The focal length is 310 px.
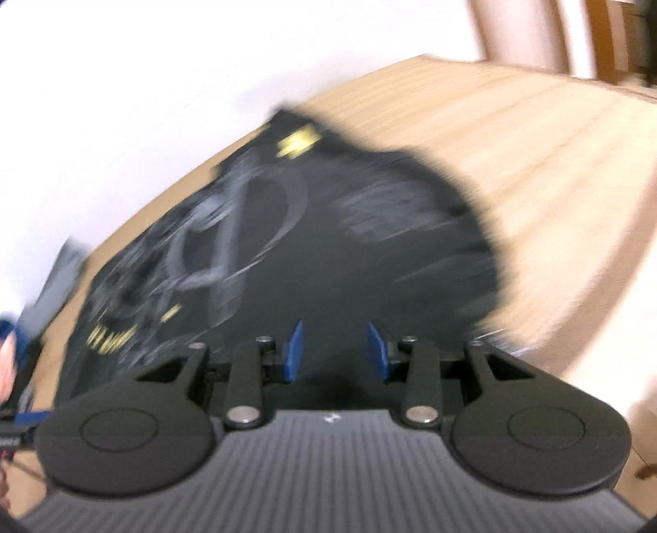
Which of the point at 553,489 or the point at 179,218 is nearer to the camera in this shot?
the point at 553,489

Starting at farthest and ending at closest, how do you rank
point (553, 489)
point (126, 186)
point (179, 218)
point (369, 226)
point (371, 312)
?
point (126, 186)
point (179, 218)
point (369, 226)
point (371, 312)
point (553, 489)

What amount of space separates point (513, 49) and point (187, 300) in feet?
4.727

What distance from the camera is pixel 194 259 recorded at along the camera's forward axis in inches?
14.30

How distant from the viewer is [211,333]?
24.7 cm

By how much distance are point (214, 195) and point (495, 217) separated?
1.481 ft

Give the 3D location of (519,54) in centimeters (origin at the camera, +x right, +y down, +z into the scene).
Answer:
(78.8, -95.8, 86.1)

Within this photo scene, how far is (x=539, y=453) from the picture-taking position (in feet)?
0.141

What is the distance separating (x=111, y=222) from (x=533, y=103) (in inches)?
41.57

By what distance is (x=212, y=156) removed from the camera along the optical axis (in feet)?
2.494

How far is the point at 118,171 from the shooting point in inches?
26.18

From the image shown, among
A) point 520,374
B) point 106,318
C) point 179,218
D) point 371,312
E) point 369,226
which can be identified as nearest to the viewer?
point 520,374

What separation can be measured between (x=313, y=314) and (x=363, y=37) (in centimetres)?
89.9

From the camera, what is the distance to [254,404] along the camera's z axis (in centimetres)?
6.5

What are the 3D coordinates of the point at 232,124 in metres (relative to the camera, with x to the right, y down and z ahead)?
(-0.281, -0.422, 0.733)

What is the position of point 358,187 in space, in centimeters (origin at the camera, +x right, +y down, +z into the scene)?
(2.6, -9.9, 32.2)

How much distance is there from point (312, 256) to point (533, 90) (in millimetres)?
504

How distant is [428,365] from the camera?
0.083 m

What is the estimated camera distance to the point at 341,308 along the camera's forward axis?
215mm

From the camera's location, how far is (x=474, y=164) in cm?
30.1

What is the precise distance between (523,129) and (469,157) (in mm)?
101

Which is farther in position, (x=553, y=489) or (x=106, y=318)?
(x=106, y=318)

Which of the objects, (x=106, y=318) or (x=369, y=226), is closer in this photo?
(x=369, y=226)
